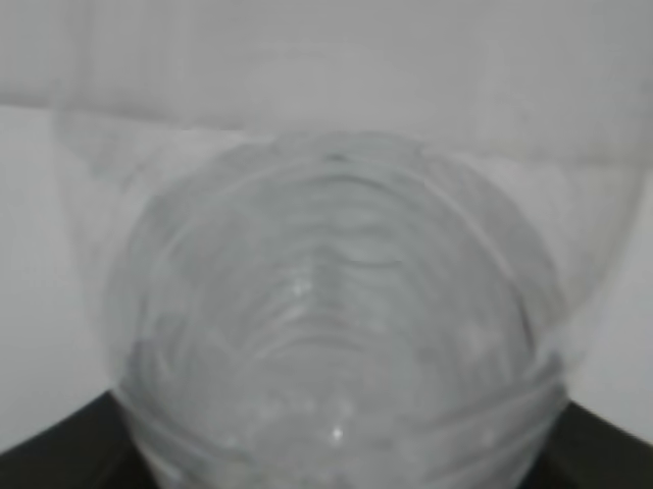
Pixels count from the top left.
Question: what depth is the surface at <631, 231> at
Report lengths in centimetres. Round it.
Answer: 35 cm

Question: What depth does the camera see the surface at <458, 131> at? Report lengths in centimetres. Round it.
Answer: 42 cm

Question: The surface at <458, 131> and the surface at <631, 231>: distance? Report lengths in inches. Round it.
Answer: 6 in

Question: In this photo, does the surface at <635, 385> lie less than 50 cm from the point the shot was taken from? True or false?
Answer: True

